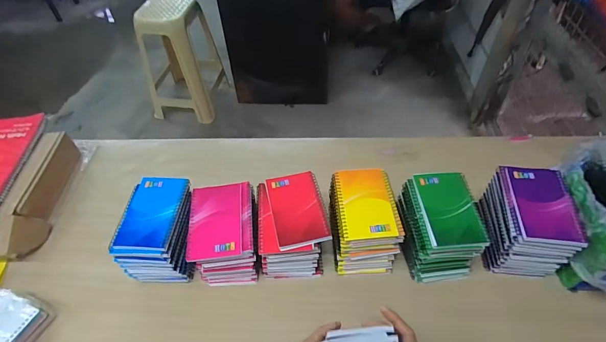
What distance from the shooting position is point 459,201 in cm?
54.6

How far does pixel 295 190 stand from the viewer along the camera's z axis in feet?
1.909

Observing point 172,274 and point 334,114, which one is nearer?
point 172,274

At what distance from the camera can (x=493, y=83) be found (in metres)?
2.126

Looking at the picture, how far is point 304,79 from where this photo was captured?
240.4 centimetres

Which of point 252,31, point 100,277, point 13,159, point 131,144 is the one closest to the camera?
point 100,277

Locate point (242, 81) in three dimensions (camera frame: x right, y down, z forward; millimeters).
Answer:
(-405, -600, 2353)

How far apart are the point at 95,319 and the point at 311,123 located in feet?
6.496

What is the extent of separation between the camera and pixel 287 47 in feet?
7.569

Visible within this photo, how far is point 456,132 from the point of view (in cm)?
219.3

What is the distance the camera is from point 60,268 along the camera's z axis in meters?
0.627

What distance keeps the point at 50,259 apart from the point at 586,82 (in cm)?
181.4

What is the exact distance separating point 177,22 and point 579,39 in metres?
1.971

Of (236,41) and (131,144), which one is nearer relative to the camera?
(131,144)

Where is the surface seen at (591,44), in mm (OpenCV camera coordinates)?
(1120, -490, 1364)

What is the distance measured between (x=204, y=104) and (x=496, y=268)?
82.50 inches

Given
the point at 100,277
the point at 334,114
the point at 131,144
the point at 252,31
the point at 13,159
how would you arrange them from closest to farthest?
the point at 100,277 < the point at 13,159 < the point at 131,144 < the point at 252,31 < the point at 334,114

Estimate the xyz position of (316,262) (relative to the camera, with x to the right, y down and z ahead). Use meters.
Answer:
(0.022, 0.150, 0.576)

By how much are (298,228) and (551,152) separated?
0.605 meters

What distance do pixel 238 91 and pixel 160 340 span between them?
6.527 feet

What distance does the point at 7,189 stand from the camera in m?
0.656

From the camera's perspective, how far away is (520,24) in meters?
1.847

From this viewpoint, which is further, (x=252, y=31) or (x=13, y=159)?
(x=252, y=31)
